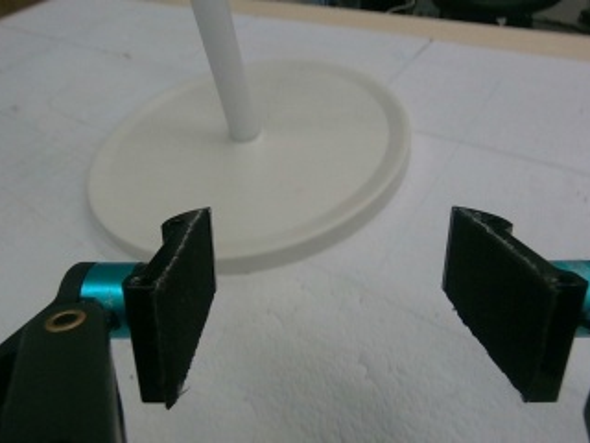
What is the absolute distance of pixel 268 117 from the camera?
0.27 meters

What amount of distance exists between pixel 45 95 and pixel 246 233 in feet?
0.99

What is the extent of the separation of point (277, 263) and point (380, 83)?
0.16 m

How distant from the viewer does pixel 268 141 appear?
25.0cm

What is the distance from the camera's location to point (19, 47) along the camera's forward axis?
48.0cm

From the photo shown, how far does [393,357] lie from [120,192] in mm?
174

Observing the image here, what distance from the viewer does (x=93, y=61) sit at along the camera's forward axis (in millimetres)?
415

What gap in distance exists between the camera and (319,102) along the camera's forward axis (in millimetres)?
273

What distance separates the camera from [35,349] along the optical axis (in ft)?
0.18

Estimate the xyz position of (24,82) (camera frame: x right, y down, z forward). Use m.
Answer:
(-0.275, -0.142, 0.401)

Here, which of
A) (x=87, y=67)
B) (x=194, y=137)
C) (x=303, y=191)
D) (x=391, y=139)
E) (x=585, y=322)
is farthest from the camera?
(x=87, y=67)

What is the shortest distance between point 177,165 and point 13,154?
159 millimetres

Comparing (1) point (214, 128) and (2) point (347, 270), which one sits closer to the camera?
(2) point (347, 270)

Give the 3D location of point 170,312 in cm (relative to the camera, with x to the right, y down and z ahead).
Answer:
(-2.2, 1.6, 7.2)

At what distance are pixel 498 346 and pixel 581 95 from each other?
0.26 metres

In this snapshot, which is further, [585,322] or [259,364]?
[259,364]

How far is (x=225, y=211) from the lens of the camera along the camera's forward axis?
210 mm

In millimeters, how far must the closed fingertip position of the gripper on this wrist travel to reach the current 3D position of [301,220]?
90

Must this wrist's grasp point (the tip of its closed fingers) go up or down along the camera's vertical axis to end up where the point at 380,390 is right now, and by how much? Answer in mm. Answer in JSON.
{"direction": "down", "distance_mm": 56}

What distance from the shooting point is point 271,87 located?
29.5cm

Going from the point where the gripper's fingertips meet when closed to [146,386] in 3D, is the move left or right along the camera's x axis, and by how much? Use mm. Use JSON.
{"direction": "left", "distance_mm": 33}

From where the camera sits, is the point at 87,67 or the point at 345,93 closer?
the point at 345,93

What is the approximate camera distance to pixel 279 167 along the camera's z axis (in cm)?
23.2

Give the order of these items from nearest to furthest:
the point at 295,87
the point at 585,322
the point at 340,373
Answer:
1. the point at 585,322
2. the point at 340,373
3. the point at 295,87

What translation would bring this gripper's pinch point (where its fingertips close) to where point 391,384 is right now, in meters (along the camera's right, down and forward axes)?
(0.029, 0.055, 0.038)

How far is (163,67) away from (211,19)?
0.646ft

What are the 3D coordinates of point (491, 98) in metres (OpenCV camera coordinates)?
(0.133, -0.083, 0.273)
